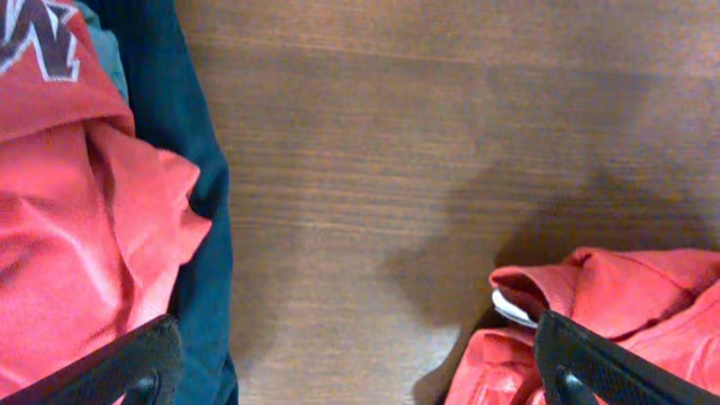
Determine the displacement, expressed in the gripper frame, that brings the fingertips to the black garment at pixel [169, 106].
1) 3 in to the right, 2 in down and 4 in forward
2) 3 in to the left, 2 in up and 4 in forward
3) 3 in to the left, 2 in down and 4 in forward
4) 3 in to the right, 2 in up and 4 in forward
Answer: 2
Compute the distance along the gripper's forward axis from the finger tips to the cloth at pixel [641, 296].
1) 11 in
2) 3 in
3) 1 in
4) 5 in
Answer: 2
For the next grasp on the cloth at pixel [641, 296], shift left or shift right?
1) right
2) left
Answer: 1
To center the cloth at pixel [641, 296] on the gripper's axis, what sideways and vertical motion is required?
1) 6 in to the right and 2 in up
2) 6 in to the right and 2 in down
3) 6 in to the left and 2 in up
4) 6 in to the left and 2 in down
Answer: 2
